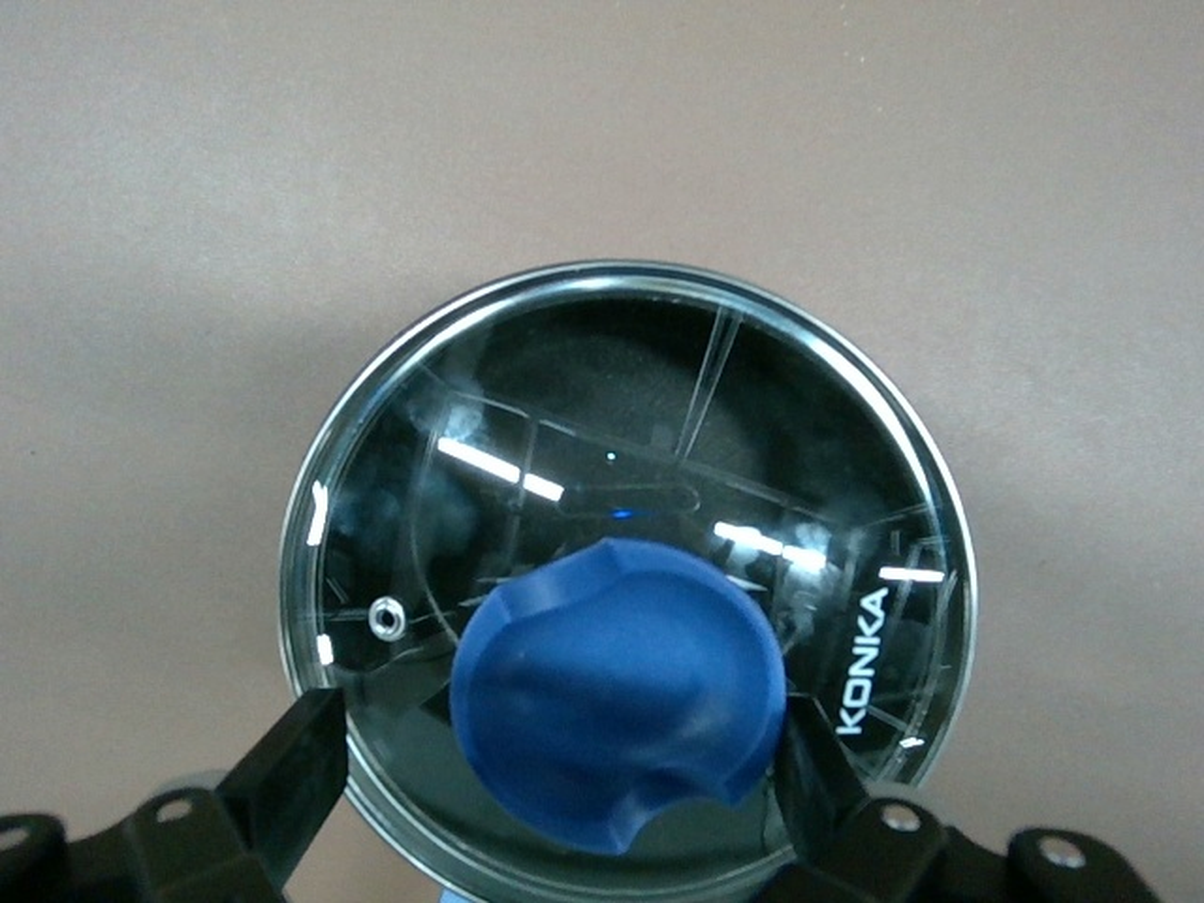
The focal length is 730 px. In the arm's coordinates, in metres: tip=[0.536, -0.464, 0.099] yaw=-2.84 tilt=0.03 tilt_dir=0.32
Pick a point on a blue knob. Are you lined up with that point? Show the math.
Blue knob: at (621, 681)
Where the gripper would land: (562, 735)
Offset right in the image ≈ 0.014 m
Offset up in the image ≈ 0.026 m
Image right, in the arm's axes = (cos(yaw), sin(yaw)) = (cos(-2.84), sin(-2.84)) = (-0.955, -0.297)
Image up, in the arm's axes = (-sin(yaw), cos(yaw)) = (0.297, -0.955)
Move = offset right * image right + offset up * image up = 0.014 * (-0.955, -0.297) + 0.026 * (0.297, -0.955) = (-0.006, -0.029) m
Goal = tip + move = (0.536, -0.464) + (-0.006, -0.029) = (0.530, -0.493) m
Distance to move = sqrt((-0.006)^2 + (-0.029)^2) = 0.030 m
Lined up (within 0.02 m)? 0.030 >= 0.02, so no
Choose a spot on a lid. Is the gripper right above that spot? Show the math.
Lid: at (578, 405)
Where the gripper would land: (562, 735)
Offset right in the image ≈ 0.003 m
Offset up in the image ≈ 0.073 m
Image right, in the arm's axes = (cos(yaw), sin(yaw)) = (cos(-2.84), sin(-2.84)) = (-0.955, -0.297)
Image up, in the arm's axes = (-sin(yaw), cos(yaw)) = (0.297, -0.955)
Move = offset right * image right + offset up * image up = 0.003 * (-0.955, -0.297) + 0.073 * (0.297, -0.955) = (0.019, -0.071) m
Goal = tip + move = (0.536, -0.464) + (0.019, -0.071) = (0.555, -0.535) m
Distance to move = sqrt(0.019^2 + (-0.071)^2) = 0.073 m
Lined up (within 0.02 m)? 0.073 >= 0.02, so no
